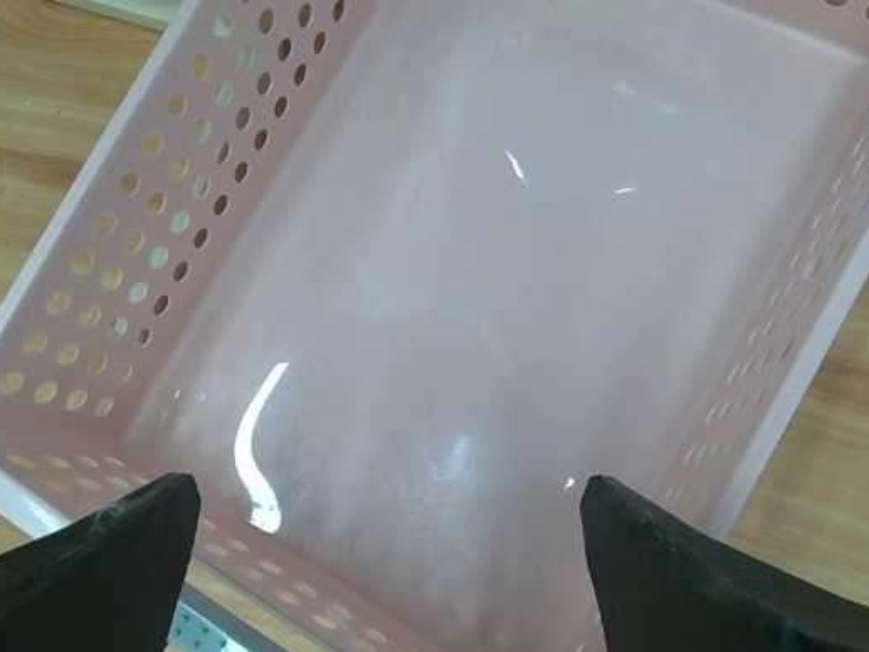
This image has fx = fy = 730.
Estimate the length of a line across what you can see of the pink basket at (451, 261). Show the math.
Actual span: about 20.8 cm
Edge pixels: (136, 81), (777, 439)
Span in the image = sqrt((777 - 136)^2 + (439 - 81)^2) = 734 px
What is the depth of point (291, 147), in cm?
29.6
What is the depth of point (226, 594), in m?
0.22
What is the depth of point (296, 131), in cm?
29.4
